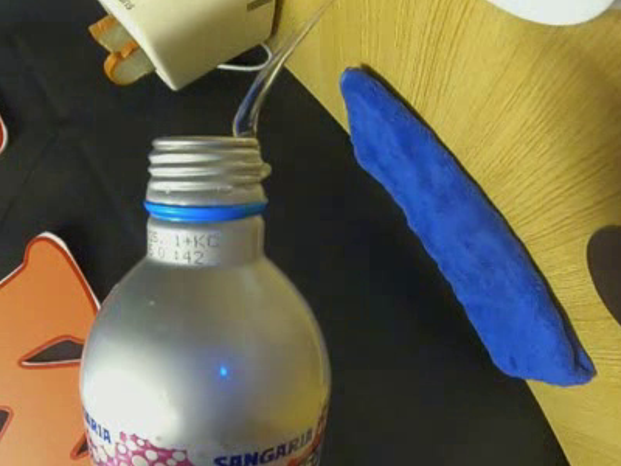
Along the camera's viewing axis, pixel (163, 168) is 0.100 m out.
Pixel (468, 455) and pixel (218, 168) differ in depth, and the closer of them is pixel (218, 168).
Taking depth into account, pixel (72, 33) and pixel (163, 168) are 0.585 m apart.
Along the camera's viewing axis, pixel (523, 423) is 0.547 m out.
Relative to the camera, pixel (437, 370) sits at a depth of 0.561 m.
From where the picture was taken, pixel (27, 440) is about 0.511 m away.
A string stretched from pixel (468, 455) to pixel (523, 423) would measure 0.087 m.
